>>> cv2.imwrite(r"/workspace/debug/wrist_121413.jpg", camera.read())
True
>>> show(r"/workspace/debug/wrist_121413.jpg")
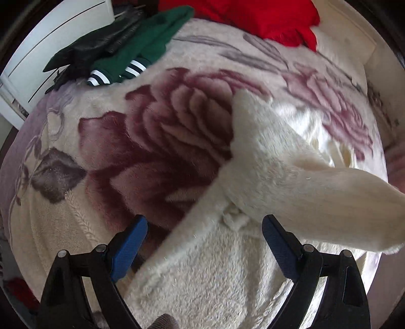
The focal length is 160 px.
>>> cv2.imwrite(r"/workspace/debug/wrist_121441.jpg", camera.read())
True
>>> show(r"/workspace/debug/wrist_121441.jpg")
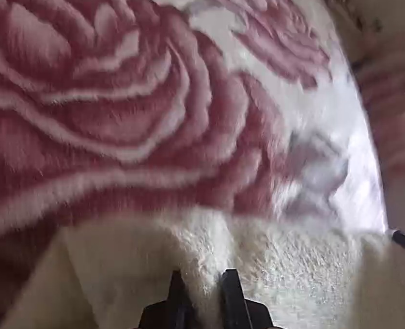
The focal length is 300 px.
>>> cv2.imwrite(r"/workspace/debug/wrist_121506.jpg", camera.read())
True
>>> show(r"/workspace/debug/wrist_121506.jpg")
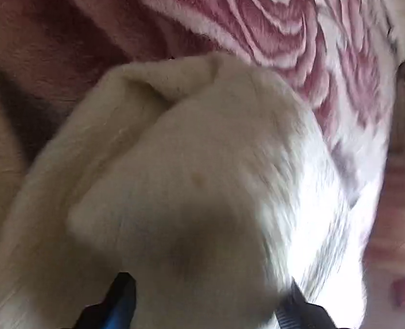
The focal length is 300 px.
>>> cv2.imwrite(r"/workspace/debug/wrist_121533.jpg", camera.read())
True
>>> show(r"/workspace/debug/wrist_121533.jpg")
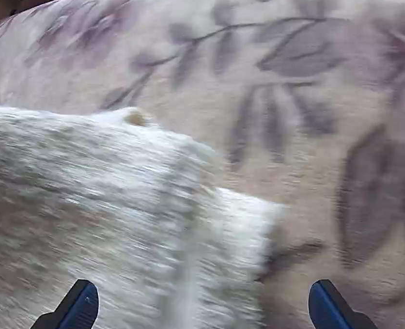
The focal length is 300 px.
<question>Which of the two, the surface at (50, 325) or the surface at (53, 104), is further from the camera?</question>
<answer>the surface at (53, 104)</answer>
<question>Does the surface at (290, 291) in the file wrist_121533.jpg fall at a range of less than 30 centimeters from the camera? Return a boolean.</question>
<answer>true</answer>
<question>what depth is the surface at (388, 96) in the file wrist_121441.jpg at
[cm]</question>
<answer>130.4 centimeters</answer>
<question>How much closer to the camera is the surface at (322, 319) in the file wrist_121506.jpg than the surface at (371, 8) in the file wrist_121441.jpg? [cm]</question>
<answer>127.0 centimeters</answer>
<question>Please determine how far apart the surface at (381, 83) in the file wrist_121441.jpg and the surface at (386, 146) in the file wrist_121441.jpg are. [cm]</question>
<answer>36.3 centimeters</answer>
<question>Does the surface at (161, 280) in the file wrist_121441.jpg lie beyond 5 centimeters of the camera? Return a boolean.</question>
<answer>true</answer>
